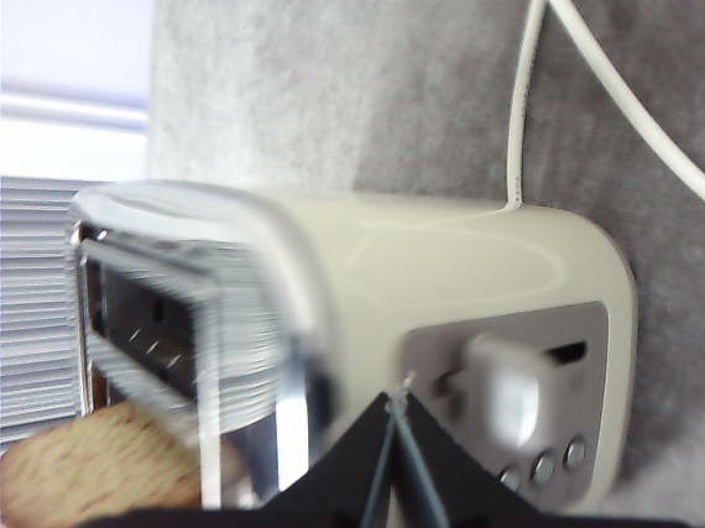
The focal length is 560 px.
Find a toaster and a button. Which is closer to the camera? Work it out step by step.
Toaster: pixel (254, 315), depth ≈ 15.8 cm
Button: pixel (575, 450), depth ≈ 23.1 cm
Depths: 15.8 < 23.1
Closer: toaster
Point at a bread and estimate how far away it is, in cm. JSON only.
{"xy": [108, 463], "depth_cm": 23.7}
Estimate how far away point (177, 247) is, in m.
0.195
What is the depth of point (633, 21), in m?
0.254
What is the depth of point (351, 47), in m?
0.448
